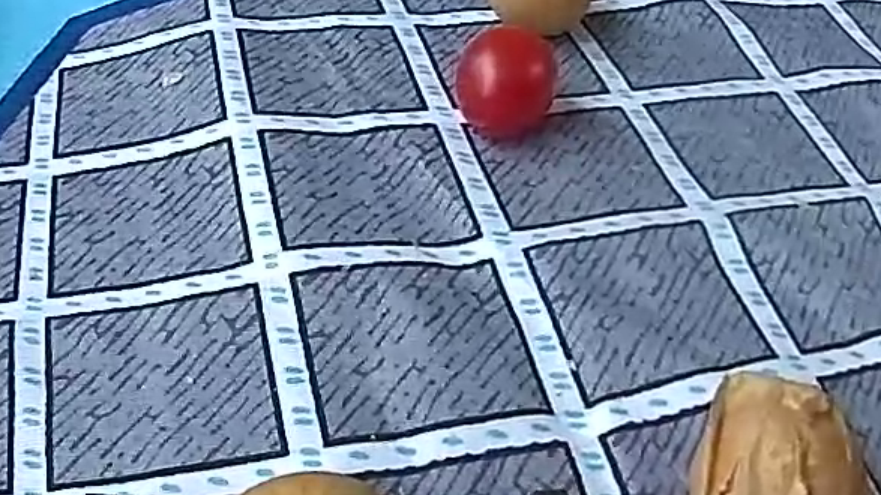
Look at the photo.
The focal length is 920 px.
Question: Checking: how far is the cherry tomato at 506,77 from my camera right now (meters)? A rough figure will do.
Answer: about 0.18 meters

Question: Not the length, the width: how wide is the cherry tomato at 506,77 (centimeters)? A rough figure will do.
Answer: about 2 centimeters

